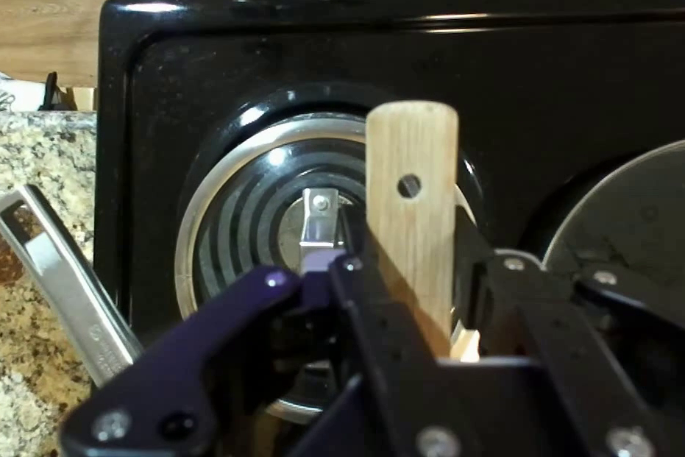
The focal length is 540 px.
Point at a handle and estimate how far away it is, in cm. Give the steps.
Position in the image: (101, 334)
Opposite edges: (45, 295), (90, 267)
Apparent size = √((90 − 45)² + (295 − 267)²) = 53 px
Real size ≈ 2.1 cm
Distance = focal length × real size ÷ apparent size = 540 × 2.1 ÷ 53 = 21.4 cm
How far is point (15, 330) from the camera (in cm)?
40.1
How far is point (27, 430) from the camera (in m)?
0.397
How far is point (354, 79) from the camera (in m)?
0.325
